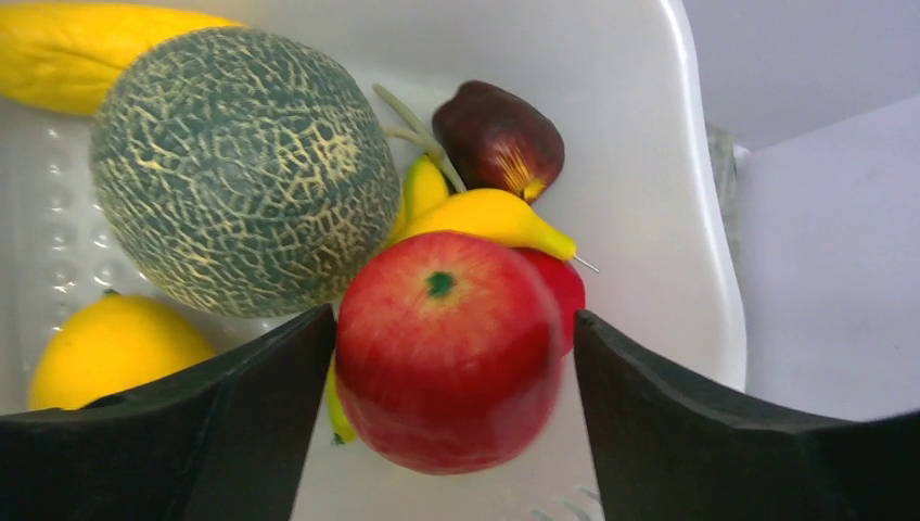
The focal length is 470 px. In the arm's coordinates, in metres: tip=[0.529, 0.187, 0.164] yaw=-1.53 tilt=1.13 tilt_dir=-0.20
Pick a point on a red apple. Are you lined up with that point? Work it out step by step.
Red apple: at (447, 364)
Spot straight below the gripper: (450, 317)
Gap right in the picture ≈ -0.011 m
Gap up in the picture ≈ -0.014 m
Picture right, in the arm's axes = (cos(yaw), sin(yaw)) = (cos(-1.53), sin(-1.53)) = (0.041, -0.999)
Picture up, in the arm's axes = (-sin(yaw), cos(yaw)) = (0.999, 0.041)
Move = gap right × picture right + gap up × picture up = -0.011 × (0.041, -0.999) + (-0.014) × (0.999, 0.041) = (-0.014, 0.010) m
Target = tip + move = (0.529, 0.187) + (-0.014, 0.010) = (0.515, 0.197) m
Distance to move = √((-0.014)² + 0.010²) = 0.017 m
Lined up (within 0.02 m)? 0.017 < 0.02, so yes
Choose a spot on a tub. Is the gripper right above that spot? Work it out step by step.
Tub: at (651, 174)
Spot straight below the gripper: (450, 317)
Gap right in the picture ≈ 0.140 m
Gap up in the picture ≈ 0.087 m
Picture right, in the arm's axes = (cos(yaw), sin(yaw)) = (cos(-1.53), sin(-1.53)) = (0.041, -0.999)
Picture up, in the arm's axes = (-sin(yaw), cos(yaw)) = (0.999, 0.041)
Move = gap right × picture right + gap up × picture up = 0.140 × (0.041, -0.999) + 0.087 × (0.999, 0.041) = (0.093, -0.136) m
Target = tip + move = (0.529, 0.187) + (0.093, -0.136) = (0.622, 0.051) m
Distance to move = √(0.093² + (-0.136)²) = 0.165 m
Lined up (within 0.02 m)? 0.165 ≥ 0.02, so no
